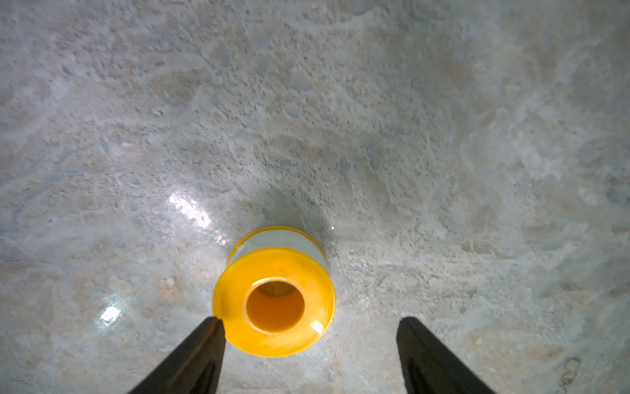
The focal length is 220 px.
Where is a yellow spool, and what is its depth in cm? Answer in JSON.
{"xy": [283, 266], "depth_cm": 9.7}
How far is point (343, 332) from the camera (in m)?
0.148
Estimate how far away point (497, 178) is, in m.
0.127
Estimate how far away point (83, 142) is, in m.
0.102
